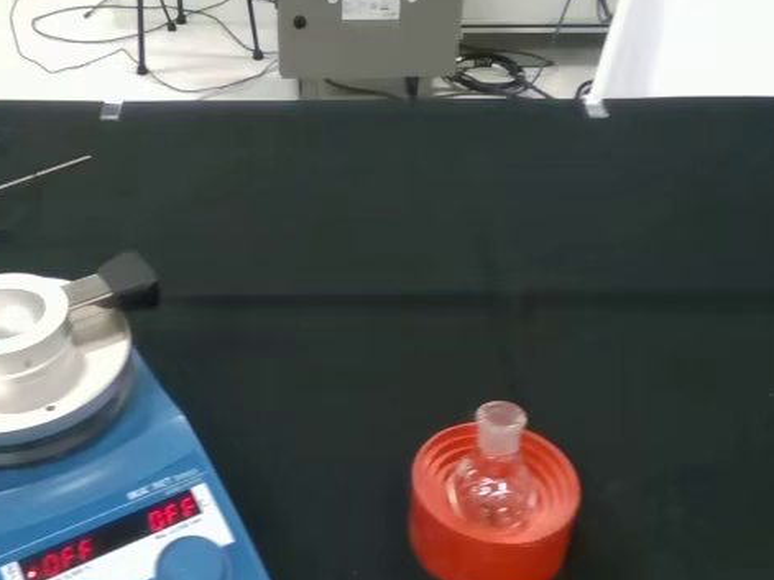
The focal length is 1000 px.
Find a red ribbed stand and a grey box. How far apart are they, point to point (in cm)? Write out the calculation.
Red ribbed stand: at (487, 562), depth ≈ 56.2 cm
Grey box: at (367, 7), depth ≈ 232.0 cm
Gap in the image plane ≈ 88.2 cm
Depth gap = 232.0 - 56.2 = 175.8 cm
Total distance = √(gap in the image plane² + depth gap²) = √(88.2² + 175.8²) = 196.7 cm
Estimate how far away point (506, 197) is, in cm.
90.6
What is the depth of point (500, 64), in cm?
274.9
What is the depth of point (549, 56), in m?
2.801
